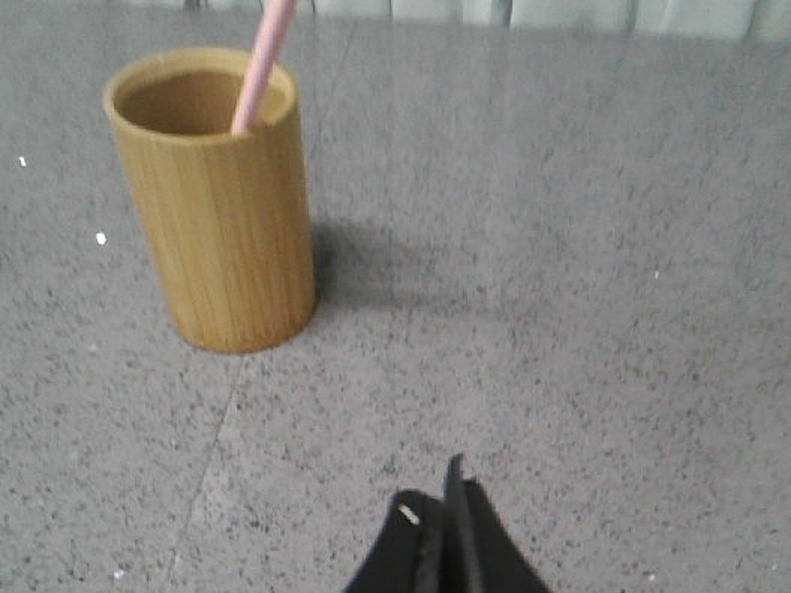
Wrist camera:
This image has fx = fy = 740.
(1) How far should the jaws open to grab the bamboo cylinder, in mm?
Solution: 77 mm
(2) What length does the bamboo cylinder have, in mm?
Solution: 148 mm
